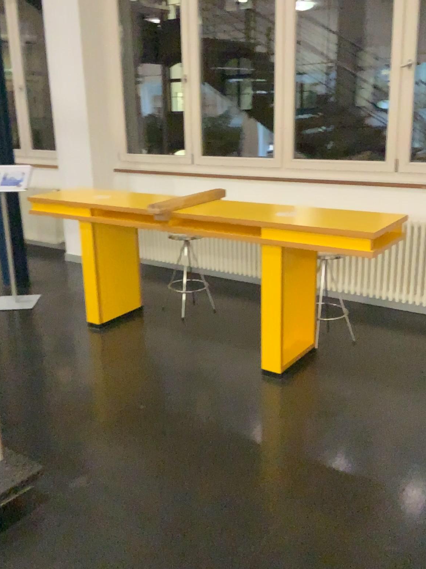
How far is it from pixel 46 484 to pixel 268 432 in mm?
1017

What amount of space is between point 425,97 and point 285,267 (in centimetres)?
175

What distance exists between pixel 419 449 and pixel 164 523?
45.7 inches

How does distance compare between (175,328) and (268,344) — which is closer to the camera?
(268,344)

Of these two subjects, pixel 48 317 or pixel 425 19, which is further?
pixel 48 317

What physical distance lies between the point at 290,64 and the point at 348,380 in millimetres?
2523

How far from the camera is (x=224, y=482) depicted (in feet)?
7.92

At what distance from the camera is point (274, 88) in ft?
14.7

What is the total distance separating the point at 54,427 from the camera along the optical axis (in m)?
2.83

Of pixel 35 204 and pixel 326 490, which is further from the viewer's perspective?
pixel 35 204

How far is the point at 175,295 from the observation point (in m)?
4.66

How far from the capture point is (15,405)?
3.02 m

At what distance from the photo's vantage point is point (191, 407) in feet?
9.83

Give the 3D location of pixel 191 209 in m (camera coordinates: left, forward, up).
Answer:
(0.13, 3.45, 0.44)

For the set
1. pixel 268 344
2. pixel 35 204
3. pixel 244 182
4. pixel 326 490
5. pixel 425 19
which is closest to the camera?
pixel 326 490

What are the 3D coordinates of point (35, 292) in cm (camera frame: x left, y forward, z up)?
(149, 486, -6)

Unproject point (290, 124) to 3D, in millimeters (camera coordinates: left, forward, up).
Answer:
(-612, 4584, 1259)

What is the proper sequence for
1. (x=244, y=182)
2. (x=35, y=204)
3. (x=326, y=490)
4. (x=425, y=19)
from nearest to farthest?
(x=326, y=490) < (x=425, y=19) < (x=35, y=204) < (x=244, y=182)

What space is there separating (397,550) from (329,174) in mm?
2930

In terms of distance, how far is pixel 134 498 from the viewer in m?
2.31

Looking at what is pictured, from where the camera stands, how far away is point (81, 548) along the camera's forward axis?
206 centimetres

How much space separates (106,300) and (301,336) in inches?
57.4

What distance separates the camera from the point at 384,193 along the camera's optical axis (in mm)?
4219
